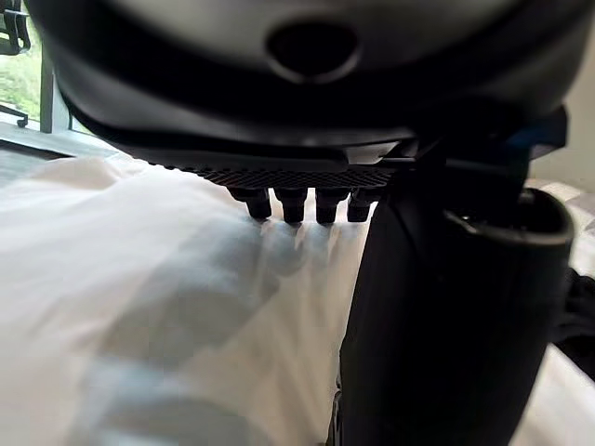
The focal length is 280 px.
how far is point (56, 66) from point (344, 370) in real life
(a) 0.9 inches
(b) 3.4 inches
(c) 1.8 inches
b

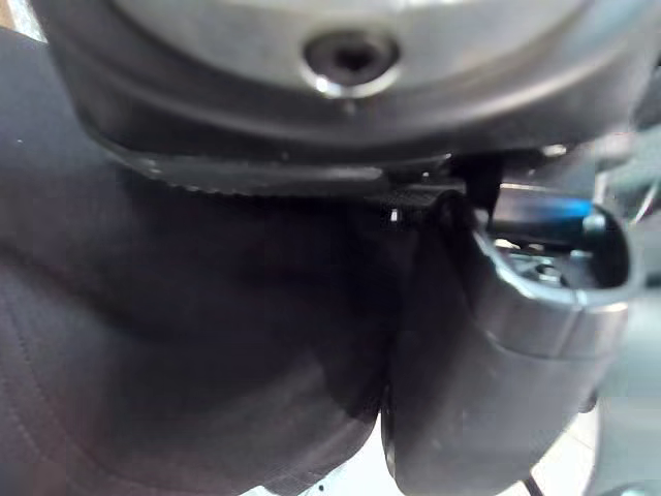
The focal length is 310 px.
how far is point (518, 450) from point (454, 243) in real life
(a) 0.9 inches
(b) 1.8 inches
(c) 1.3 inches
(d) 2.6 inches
b

